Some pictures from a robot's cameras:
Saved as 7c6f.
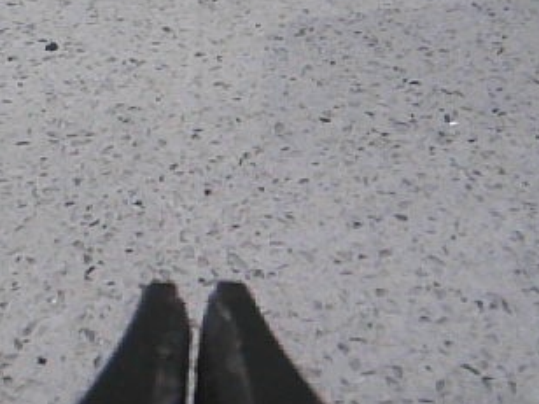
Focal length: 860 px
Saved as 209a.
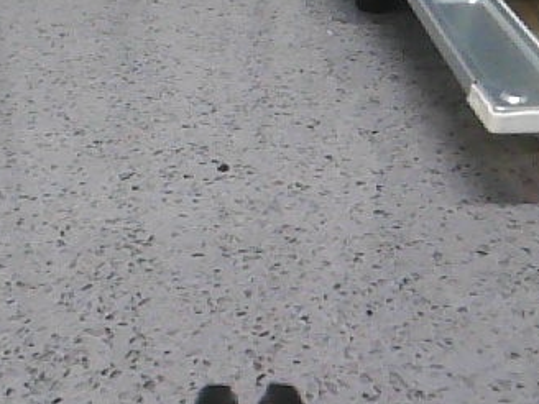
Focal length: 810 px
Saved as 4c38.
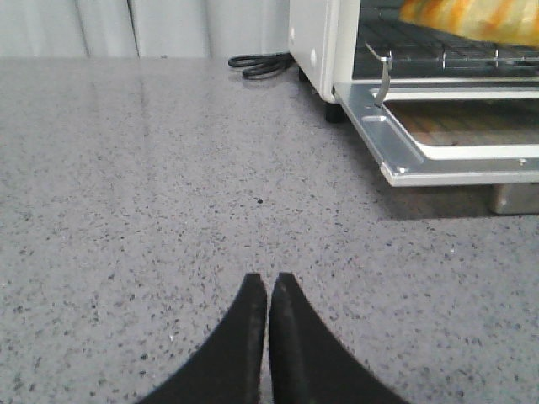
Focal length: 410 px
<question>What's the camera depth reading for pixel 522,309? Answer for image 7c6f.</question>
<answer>185mm from the camera.</answer>
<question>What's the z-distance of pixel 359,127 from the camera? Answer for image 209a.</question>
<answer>287mm.</answer>
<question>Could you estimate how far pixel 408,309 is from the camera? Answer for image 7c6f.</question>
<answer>Roughly 182mm from the viewpoint.</answer>
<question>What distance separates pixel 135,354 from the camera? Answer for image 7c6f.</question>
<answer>92mm, roughly.</answer>
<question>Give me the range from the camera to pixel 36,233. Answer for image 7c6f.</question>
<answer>It's roughly 191mm from the lens.</answer>
